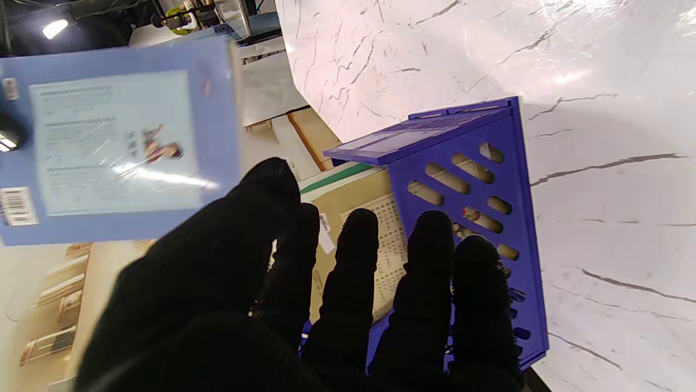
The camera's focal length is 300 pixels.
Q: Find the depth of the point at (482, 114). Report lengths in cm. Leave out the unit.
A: 24.1
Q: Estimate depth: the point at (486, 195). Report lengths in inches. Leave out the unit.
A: 9.8
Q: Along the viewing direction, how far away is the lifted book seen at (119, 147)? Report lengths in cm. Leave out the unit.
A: 23.0
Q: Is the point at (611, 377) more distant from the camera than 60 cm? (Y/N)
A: N
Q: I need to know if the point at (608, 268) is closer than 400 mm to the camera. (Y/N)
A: Y
